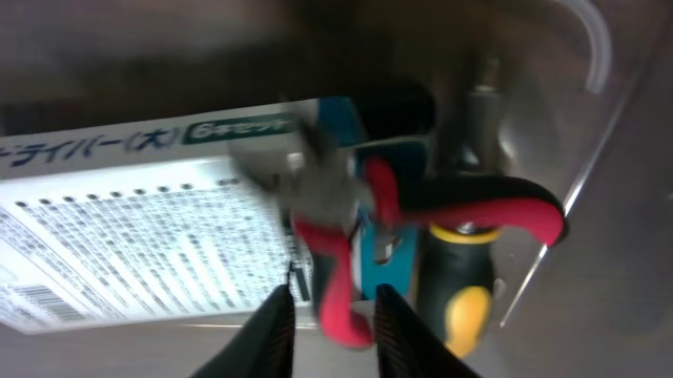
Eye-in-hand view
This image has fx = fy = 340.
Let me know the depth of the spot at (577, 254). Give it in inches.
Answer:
6.1 inches
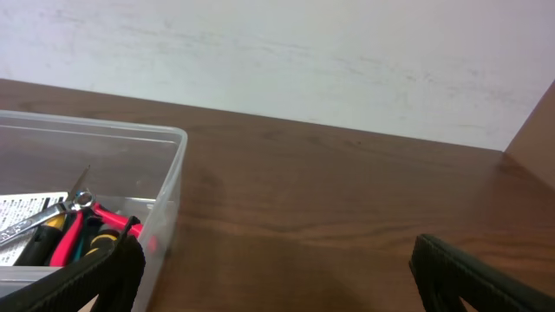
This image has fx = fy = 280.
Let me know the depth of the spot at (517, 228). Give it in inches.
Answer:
15.9 inches
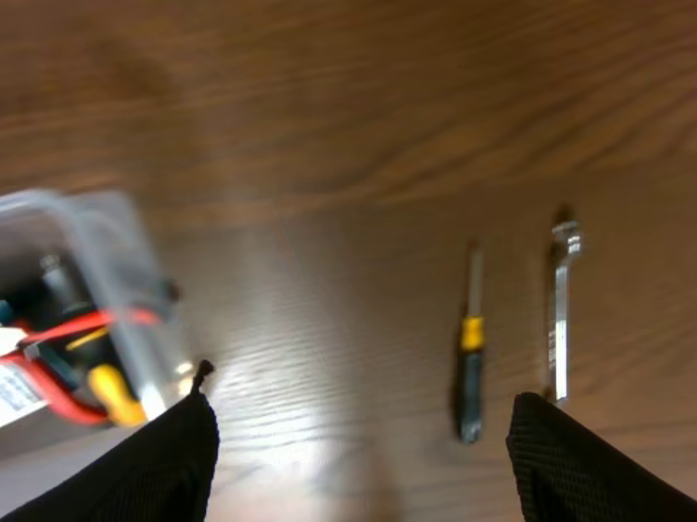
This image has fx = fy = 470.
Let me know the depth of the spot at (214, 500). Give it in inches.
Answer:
14.2 inches
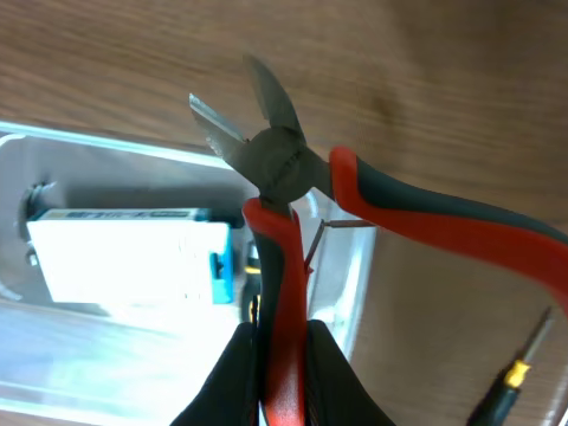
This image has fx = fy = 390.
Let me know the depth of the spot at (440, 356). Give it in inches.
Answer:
13.8 inches
